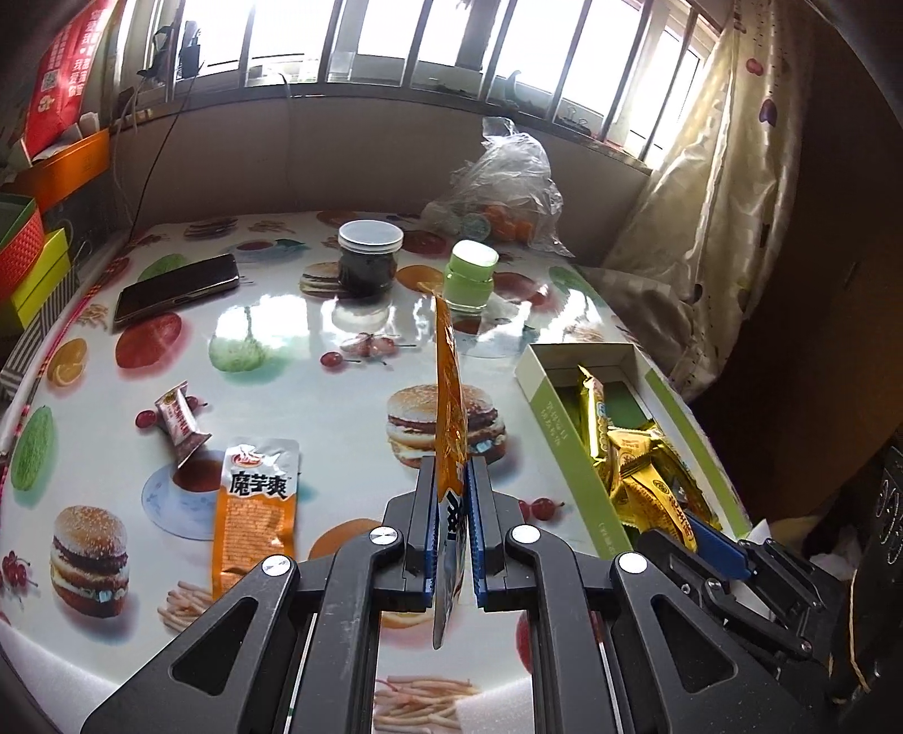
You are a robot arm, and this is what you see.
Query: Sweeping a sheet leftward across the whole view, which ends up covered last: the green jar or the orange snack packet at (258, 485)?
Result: the orange snack packet
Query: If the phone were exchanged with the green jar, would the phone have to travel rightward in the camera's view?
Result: yes
